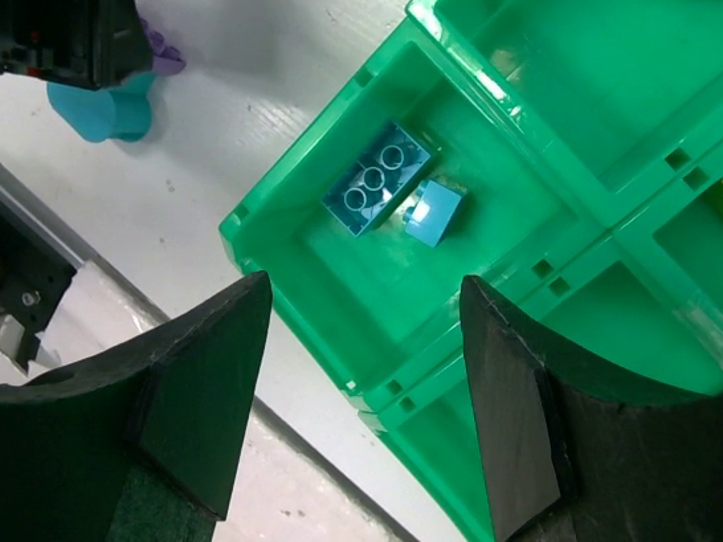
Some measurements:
Seen in this image, does the bright green moulded plastic tray @ (575, 90) lie right or left of the gripper? -> right
Picture the gripper moving 300 mm forward the way it points: would its fingertips end up past the bright green moulded plastic tray @ (575, 90)? (yes/no) -> yes
